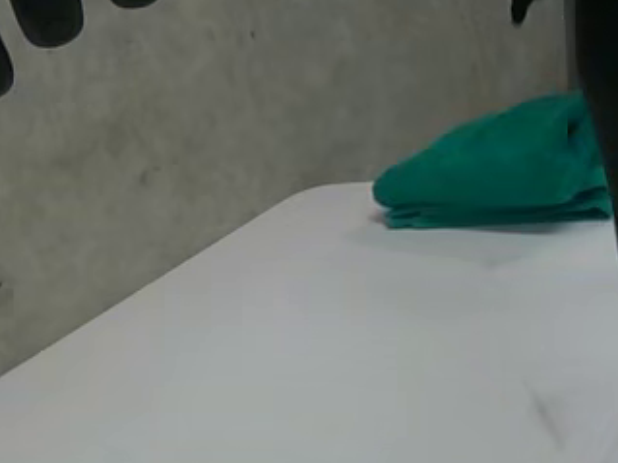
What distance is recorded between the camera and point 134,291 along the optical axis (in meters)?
0.814

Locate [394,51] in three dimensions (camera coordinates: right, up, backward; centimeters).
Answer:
(12.9, 27.5, -118.4)

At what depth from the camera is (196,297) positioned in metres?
0.738

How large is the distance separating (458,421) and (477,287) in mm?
169

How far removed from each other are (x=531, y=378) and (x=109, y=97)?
54.0 cm

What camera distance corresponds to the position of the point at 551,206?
0.638 meters

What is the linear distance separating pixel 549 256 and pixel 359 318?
15.2 cm

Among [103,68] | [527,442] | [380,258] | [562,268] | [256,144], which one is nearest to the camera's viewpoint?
[527,442]

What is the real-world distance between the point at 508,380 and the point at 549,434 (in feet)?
0.190

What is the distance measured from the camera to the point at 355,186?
94.5cm

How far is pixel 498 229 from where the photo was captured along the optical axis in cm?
66.5

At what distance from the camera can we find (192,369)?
0.583m

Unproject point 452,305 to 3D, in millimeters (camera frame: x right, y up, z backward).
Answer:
(103, -54, -554)

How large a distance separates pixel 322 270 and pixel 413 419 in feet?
0.917

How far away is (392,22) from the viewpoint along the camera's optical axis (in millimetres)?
1180

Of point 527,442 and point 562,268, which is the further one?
point 562,268

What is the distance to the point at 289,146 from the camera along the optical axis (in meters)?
1.004

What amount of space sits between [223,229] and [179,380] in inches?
14.31

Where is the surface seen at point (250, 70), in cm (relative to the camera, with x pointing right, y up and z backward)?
(-7.3, 19.9, -95.3)

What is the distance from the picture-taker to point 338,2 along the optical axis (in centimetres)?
108.3

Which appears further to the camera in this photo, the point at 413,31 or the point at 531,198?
the point at 413,31

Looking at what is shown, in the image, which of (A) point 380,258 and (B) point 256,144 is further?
(B) point 256,144

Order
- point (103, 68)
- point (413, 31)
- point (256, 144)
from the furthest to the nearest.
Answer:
point (413, 31)
point (256, 144)
point (103, 68)
